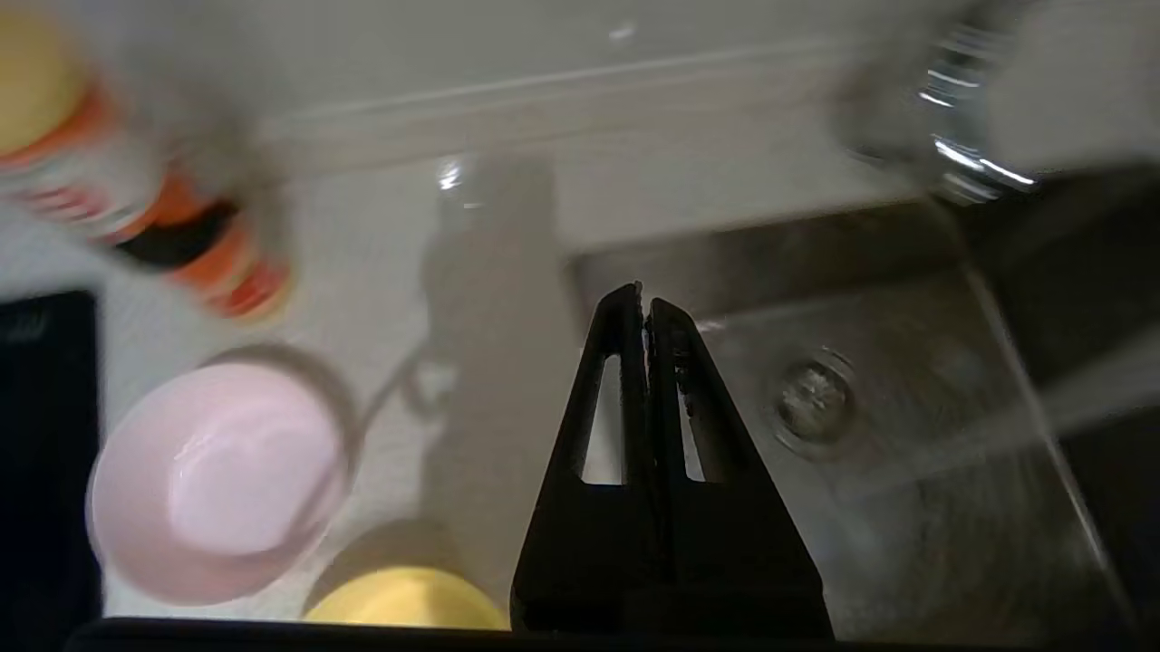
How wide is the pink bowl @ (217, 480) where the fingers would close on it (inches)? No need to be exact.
4
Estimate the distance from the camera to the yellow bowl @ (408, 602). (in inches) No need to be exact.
12
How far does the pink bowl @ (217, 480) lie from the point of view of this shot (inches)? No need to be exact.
13
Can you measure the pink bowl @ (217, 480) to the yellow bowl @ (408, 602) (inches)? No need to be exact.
5
